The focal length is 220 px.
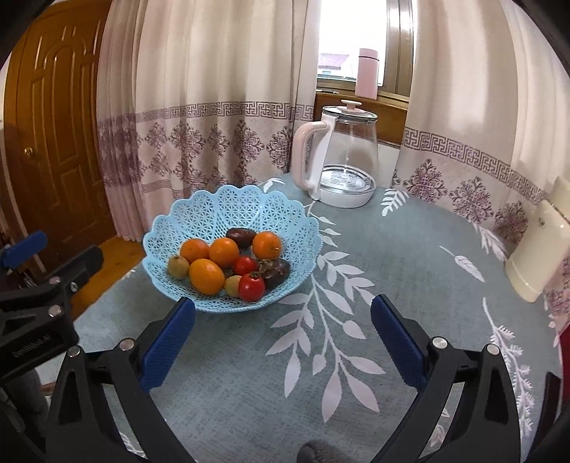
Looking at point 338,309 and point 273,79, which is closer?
point 338,309

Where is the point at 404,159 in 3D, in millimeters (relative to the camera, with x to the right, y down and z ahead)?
(302, -189, 466)

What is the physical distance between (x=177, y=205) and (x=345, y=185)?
32.3 centimetres

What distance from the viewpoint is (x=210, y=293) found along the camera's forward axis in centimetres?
22.7

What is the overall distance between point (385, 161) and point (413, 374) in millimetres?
603

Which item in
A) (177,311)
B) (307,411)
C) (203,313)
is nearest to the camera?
(177,311)

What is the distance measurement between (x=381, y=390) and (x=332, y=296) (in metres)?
0.13

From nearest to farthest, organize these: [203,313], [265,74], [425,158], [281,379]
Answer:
[281,379] < [203,313] < [425,158] < [265,74]

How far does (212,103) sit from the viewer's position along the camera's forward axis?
2.124 feet

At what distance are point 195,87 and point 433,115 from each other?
734mm

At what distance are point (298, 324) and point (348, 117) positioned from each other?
33.9 centimetres

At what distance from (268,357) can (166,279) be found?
0.14 metres

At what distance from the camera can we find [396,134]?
19.50 inches

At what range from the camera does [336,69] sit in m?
0.61

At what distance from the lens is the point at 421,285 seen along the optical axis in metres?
0.26

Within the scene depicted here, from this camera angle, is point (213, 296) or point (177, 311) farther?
point (213, 296)

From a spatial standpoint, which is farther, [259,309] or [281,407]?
[259,309]

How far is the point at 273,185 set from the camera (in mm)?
473

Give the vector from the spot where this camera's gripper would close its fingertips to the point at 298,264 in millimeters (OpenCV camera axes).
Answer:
(17, -1, 135)

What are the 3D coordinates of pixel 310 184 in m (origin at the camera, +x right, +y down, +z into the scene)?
(0.053, -0.097, 0.414)

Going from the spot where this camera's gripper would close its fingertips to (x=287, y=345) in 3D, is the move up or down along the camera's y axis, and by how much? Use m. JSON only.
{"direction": "down", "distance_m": 0.075}

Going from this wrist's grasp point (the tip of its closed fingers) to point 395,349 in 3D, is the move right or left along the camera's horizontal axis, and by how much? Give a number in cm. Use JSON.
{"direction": "right", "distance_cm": 4.9}

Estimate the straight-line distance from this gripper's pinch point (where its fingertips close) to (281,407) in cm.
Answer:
11.5

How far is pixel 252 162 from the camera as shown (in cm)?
69.0

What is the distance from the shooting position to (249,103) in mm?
587

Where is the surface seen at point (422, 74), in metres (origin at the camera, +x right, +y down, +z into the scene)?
(0.317, -0.365, 0.322)

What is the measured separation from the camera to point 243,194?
13.11 inches
